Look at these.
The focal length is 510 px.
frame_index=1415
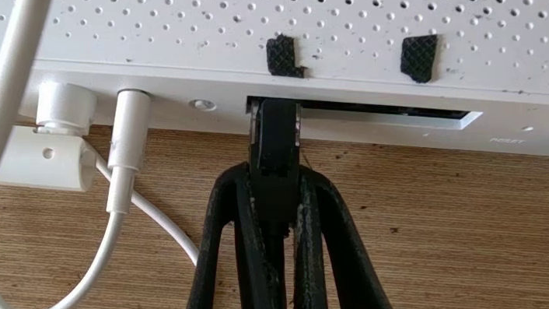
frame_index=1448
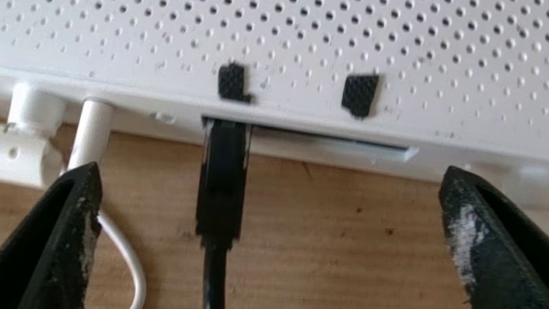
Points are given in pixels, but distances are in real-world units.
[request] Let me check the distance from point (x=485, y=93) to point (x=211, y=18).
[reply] roughly 7.4 cm
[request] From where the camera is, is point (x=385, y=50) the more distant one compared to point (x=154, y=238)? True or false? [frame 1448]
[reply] false
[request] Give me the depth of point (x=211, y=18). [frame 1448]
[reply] roughly 13.7 cm
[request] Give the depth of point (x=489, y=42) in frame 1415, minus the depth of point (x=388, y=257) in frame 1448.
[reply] -3.2 cm
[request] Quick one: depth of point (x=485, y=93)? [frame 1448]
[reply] roughly 13.6 cm
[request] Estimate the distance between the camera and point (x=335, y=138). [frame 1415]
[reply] roughly 15.9 cm
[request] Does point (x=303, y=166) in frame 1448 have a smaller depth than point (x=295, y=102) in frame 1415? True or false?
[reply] false
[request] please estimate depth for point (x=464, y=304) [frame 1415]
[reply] roughly 15.2 cm
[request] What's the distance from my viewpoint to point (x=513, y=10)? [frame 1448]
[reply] roughly 14.2 cm
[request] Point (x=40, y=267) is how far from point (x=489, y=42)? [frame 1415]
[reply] roughly 14.0 cm
